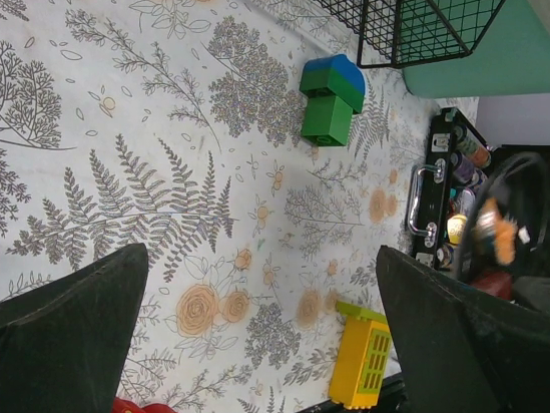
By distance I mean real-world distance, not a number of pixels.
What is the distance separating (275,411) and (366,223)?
0.234 metres

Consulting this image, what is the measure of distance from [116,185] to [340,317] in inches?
12.12

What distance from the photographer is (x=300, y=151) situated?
0.373 m

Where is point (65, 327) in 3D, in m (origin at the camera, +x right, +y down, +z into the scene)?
(-0.048, 0.027, 0.088)

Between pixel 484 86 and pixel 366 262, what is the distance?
25.6 centimetres

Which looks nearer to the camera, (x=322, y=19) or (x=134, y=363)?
(x=134, y=363)

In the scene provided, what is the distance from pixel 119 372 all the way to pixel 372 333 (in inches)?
14.70

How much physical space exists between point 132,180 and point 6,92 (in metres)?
0.082

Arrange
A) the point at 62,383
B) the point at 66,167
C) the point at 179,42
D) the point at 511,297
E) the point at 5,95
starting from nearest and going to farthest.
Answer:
the point at 62,383, the point at 5,95, the point at 66,167, the point at 179,42, the point at 511,297

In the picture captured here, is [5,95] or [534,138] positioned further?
[534,138]

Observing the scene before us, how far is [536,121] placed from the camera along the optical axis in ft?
2.489

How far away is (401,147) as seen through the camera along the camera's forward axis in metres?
0.539

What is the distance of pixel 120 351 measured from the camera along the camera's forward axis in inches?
4.81

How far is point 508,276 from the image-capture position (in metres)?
0.328

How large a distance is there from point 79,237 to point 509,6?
1.521ft

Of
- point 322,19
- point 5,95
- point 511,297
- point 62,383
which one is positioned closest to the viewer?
point 62,383

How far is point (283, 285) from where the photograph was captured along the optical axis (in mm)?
370

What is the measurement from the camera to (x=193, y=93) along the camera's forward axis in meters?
0.278

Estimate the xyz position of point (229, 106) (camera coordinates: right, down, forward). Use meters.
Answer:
(-0.035, -0.077, 0.303)

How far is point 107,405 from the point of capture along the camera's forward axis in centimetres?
11.2

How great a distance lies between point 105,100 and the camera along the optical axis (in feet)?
0.756

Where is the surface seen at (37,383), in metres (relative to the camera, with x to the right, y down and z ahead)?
(-0.048, 0.036, 0.077)

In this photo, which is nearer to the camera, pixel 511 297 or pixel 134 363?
pixel 134 363
